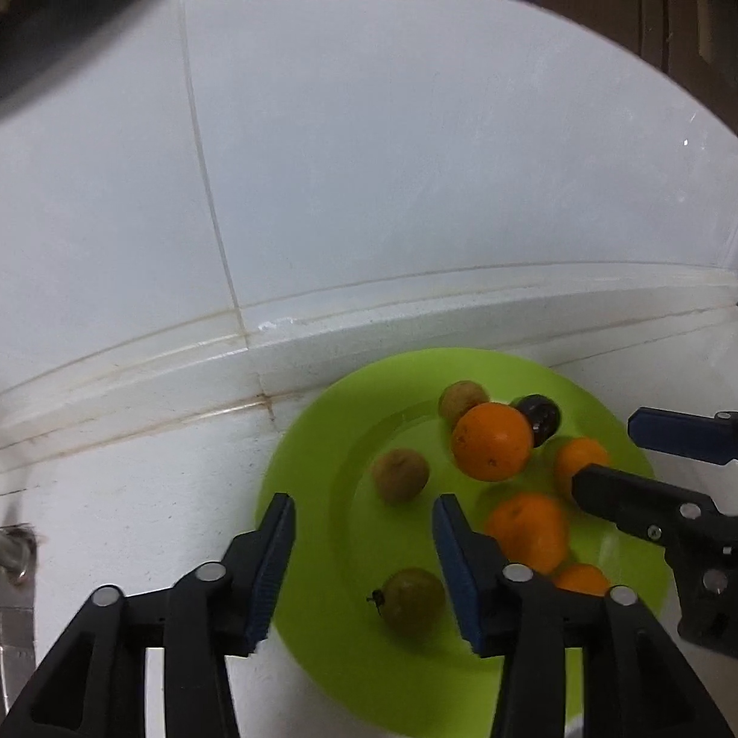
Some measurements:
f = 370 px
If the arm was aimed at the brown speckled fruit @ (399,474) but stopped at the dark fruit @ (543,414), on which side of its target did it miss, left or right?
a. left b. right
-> b
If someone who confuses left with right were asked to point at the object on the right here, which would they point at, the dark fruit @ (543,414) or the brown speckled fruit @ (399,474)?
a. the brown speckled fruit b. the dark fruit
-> a
